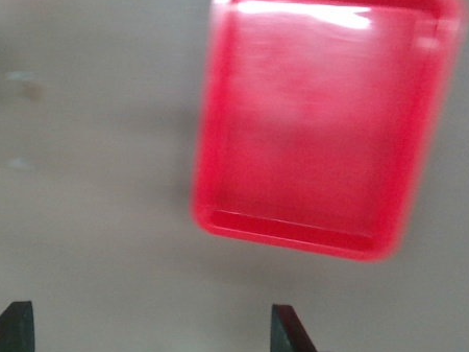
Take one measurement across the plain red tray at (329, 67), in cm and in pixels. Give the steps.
Real size ~ 26.6 cm
Opposite edges: (204, 102), (434, 125)
Size in pixels = sqrt((434 - 204)**2 + (125 - 102)**2) = 231 px
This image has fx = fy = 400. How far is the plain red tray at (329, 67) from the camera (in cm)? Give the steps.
Depth = focal length * real size / size in pixels = 400 * 26.6 / 231 = 46.1 cm
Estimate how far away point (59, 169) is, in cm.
60.1
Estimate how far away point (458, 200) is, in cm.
50.0
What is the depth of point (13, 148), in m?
0.607
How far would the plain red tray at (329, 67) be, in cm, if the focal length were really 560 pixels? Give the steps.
Depth = focal length * real size / size in pixels = 560 * 26.6 / 231 = 64.5 cm
